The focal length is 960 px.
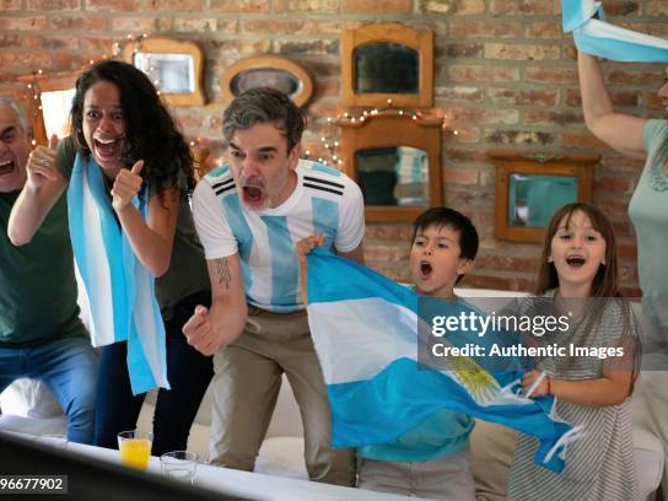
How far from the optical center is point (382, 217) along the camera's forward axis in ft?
13.7

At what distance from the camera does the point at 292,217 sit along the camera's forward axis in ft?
7.17

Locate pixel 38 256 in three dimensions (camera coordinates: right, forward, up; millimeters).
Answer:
(-787, 2586, -15)

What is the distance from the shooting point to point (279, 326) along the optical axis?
2258mm

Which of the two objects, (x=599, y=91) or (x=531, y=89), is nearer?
(x=599, y=91)

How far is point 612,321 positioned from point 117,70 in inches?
51.1

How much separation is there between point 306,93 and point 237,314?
2200 millimetres

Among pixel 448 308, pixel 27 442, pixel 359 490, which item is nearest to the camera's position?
pixel 27 442

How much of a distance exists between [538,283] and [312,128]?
2.18 metres

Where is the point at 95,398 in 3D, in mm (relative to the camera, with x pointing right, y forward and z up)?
(-615, 2497, -381)

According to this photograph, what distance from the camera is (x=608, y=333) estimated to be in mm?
2164

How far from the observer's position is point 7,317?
2.57m

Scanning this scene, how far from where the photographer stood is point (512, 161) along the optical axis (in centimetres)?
401

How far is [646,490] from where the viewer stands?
2.33m

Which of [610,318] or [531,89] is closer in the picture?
[610,318]

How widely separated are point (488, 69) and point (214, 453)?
91.2 inches

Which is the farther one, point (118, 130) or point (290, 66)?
point (290, 66)

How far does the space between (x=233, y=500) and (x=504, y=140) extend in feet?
12.2

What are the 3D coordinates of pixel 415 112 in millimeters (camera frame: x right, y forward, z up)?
(350, 4124, 591)

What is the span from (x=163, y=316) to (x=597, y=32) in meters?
1.34

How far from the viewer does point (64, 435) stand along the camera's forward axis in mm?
2634

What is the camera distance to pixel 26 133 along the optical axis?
265cm

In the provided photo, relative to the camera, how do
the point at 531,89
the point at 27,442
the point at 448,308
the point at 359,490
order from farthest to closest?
the point at 531,89, the point at 448,308, the point at 359,490, the point at 27,442
